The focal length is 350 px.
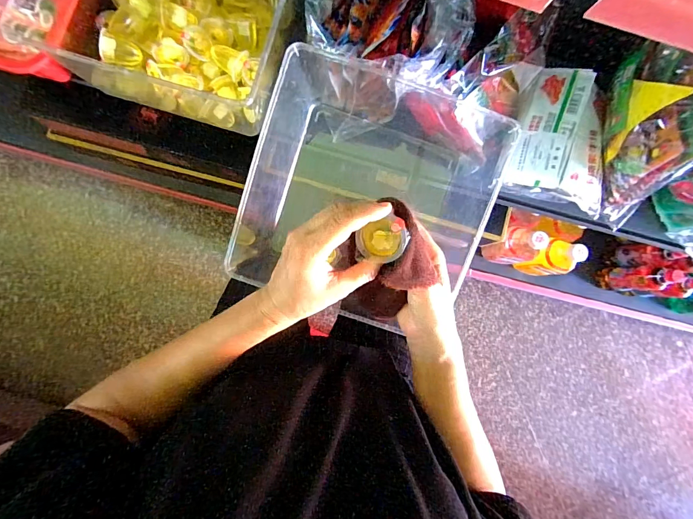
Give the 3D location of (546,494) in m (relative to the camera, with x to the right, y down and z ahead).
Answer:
(0.659, 0.774, 1.148)

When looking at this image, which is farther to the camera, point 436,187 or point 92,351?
point 92,351

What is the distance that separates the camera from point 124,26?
0.503 m

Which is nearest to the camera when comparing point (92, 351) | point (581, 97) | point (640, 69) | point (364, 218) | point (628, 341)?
point (364, 218)

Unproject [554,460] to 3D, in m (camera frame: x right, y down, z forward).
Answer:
(0.683, 0.660, 1.146)

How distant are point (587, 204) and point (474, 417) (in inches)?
15.45

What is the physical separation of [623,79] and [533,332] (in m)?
0.843

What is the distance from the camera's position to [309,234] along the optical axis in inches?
11.55

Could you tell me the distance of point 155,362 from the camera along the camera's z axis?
34.0 centimetres

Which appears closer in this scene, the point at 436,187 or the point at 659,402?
the point at 436,187

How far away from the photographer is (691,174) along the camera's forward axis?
1.753 ft

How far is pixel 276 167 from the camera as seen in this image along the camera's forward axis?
0.502 m

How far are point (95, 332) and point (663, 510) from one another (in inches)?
77.31

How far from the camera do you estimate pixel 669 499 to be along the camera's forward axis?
3.943 ft

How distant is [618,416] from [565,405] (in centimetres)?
19.8

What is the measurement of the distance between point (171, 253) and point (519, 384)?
118.2 centimetres

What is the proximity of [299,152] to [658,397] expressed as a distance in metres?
1.439

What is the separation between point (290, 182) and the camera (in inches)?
22.35

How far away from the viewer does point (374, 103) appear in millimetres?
546

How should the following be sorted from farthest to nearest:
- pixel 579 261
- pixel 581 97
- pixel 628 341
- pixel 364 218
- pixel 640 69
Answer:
pixel 628 341
pixel 579 261
pixel 581 97
pixel 640 69
pixel 364 218

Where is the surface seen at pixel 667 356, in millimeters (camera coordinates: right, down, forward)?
(1074, 324, 1165)

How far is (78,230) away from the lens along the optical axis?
1057 millimetres

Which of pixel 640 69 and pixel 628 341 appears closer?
pixel 640 69
